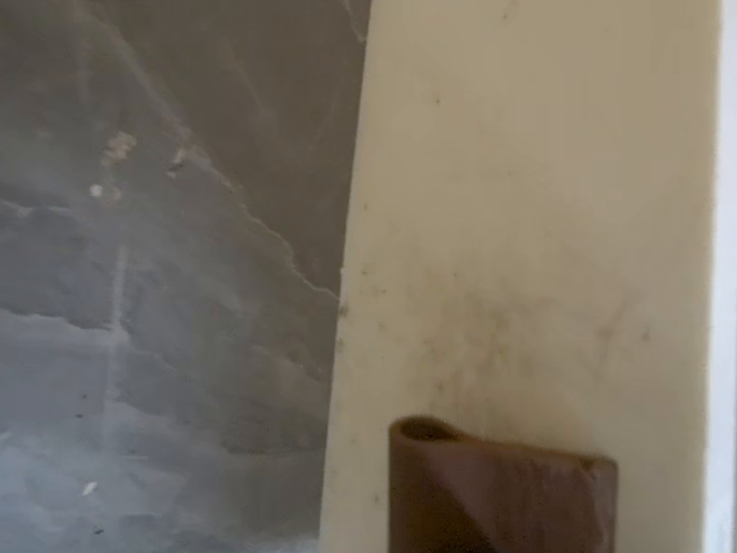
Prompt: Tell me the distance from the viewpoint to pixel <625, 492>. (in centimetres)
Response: 7.7

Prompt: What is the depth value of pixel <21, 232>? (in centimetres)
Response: 15.8

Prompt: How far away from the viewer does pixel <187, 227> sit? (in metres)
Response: 0.187

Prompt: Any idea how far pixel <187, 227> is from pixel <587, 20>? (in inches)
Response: 5.3

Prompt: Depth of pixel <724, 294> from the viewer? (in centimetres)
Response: 7.2

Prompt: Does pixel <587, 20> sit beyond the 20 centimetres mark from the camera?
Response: no

